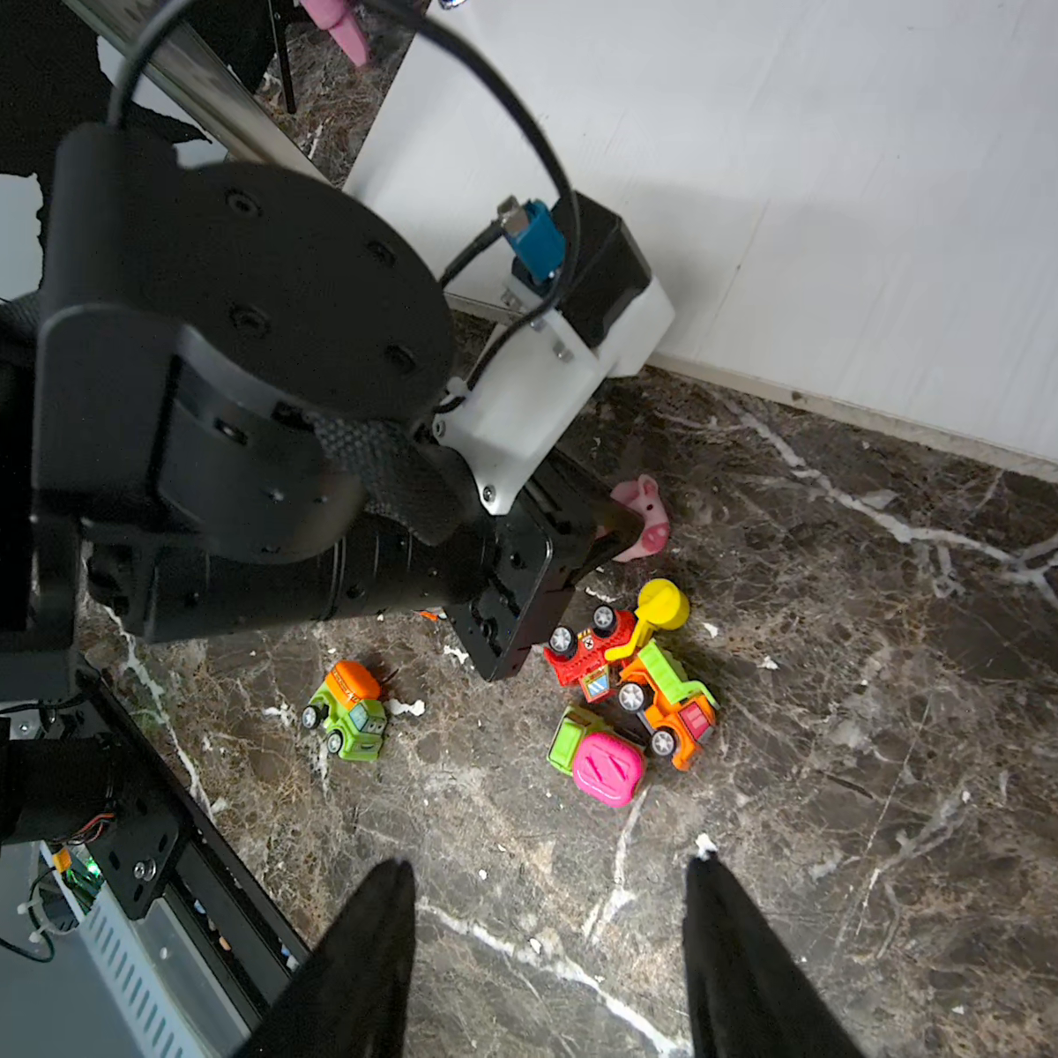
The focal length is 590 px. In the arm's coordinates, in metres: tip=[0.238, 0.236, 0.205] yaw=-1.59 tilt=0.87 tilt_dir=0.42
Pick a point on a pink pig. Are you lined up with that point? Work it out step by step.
Pink pig: at (638, 494)
Going straight down, the gripper lands at: (744, 794)
Gap right in the image ≈ -0.032 m
Gap up in the image ≈ 0.127 m
Image right, in the arm's axes = (cos(yaw), sin(yaw)) = (cos(-1.59), sin(-1.59)) = (-0.019, -1.000)
Image up, in the arm's axes = (-sin(yaw), cos(yaw)) = (1.000, -0.019)
Move = gap right * image right + gap up * image up = -0.032 * (-0.019, -1.000) + 0.127 * (1.000, -0.019) = (0.128, 0.030) m
Goal = tip + move = (0.238, 0.236) + (0.128, 0.030) = (0.366, 0.266) m
Distance to move = sqrt(0.128^2 + 0.030^2) = 0.131 m
Lined up (within 0.02 m)? 0.131 >= 0.02, so no
